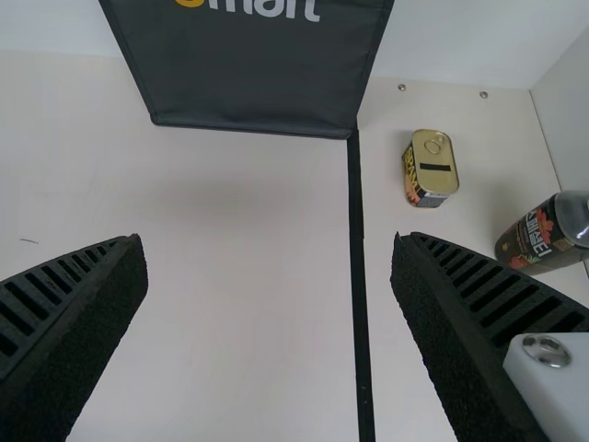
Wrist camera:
**From the camera, how far is the surface at (225, 282)?
Options: 14 centimetres | 24 centimetres | 44 centimetres**
44 centimetres

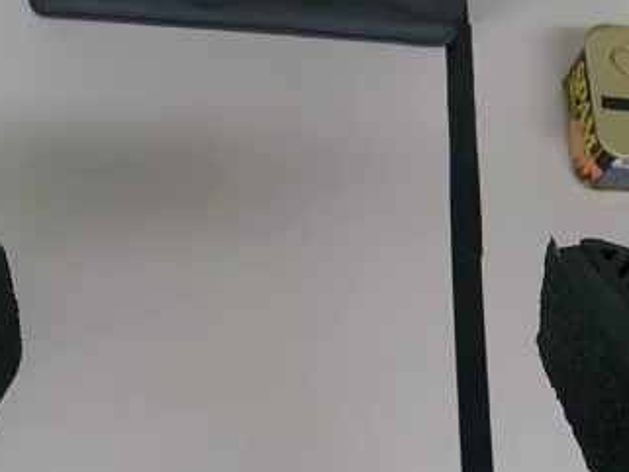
**From the camera, how far is the surface at (424, 429)?
Options: 43 centimetres | 25 centimetres**
43 centimetres

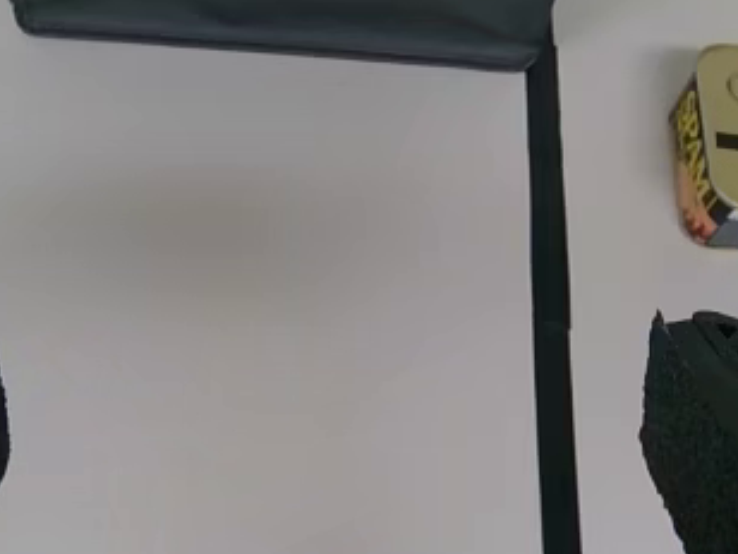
**From the camera, how far is the surface at (628, 56)?
Options: 38 centimetres | 55 centimetres**
55 centimetres

